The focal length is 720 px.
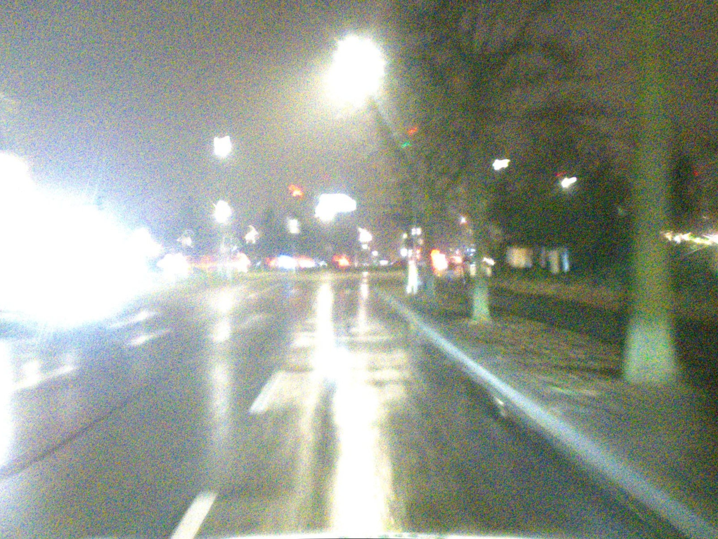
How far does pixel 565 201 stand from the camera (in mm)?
30236

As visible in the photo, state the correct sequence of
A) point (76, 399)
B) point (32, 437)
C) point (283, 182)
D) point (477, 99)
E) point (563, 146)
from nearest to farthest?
1. point (32, 437)
2. point (76, 399)
3. point (563, 146)
4. point (477, 99)
5. point (283, 182)

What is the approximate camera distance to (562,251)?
1105 inches

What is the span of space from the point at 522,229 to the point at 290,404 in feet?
87.2

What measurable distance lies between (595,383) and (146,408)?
5.28 m

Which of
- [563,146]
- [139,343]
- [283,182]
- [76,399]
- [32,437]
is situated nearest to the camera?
[32,437]

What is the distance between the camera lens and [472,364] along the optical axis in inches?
458

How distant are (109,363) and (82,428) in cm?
478

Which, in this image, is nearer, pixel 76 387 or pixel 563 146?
pixel 76 387

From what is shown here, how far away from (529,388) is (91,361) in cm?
713

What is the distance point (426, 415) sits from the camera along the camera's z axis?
7876 mm

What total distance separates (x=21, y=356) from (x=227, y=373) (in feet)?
14.1

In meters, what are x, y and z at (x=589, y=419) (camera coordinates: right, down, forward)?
(2.19, 1.36, 6.92)

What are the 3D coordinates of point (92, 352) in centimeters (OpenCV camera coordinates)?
(-465, 138, 1260)

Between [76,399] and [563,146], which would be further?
[563,146]

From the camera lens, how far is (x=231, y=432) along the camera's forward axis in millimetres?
6983

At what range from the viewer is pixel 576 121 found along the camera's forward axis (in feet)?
55.0

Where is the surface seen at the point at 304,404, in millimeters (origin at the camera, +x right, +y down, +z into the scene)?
(-642, 1515, 8548)

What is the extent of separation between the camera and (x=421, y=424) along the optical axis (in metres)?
7.38

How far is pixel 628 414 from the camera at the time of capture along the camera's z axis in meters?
6.99

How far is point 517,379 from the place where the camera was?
947cm

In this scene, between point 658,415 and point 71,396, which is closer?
point 658,415

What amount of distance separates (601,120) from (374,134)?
527 inches
